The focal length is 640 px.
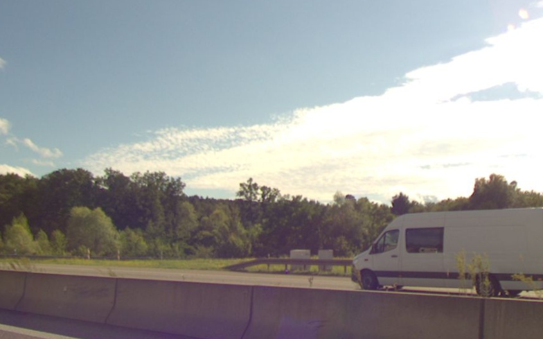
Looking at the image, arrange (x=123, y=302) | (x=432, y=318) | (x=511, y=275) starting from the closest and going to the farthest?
(x=432, y=318), (x=123, y=302), (x=511, y=275)

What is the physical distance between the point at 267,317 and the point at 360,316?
163cm

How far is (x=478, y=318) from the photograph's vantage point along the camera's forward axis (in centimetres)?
640

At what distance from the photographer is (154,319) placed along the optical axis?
10.2 meters

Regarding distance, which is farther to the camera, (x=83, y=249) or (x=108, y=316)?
(x=83, y=249)

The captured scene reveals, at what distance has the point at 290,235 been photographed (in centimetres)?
7852

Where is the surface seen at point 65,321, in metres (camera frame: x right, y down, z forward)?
(-3.67, 2.67, 11.61)

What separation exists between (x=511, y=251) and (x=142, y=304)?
11.3 meters

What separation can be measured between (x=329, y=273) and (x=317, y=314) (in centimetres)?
2240

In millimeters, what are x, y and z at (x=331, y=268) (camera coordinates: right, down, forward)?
(3113, 4921, 32350)

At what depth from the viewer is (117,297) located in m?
11.2

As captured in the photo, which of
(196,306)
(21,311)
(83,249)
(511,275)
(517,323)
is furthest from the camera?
(83,249)

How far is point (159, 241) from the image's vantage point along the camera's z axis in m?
73.2

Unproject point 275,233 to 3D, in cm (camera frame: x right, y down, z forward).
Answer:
(53, 764, 7856)

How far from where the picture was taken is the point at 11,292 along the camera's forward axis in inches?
554

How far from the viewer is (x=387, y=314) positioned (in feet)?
23.6

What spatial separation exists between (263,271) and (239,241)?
3991cm

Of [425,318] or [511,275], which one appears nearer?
[425,318]

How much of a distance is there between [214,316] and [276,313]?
1236mm

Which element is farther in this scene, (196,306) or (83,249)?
(83,249)

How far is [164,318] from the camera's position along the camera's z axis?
10087mm

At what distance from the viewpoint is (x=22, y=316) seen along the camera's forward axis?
12.6 m

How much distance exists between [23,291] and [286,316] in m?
7.66
